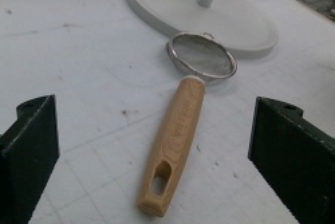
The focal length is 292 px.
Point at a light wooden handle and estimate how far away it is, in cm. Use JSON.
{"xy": [177, 133], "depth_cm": 19.4}
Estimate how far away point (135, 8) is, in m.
0.34
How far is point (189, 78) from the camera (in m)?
0.24
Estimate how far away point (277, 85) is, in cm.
30.7
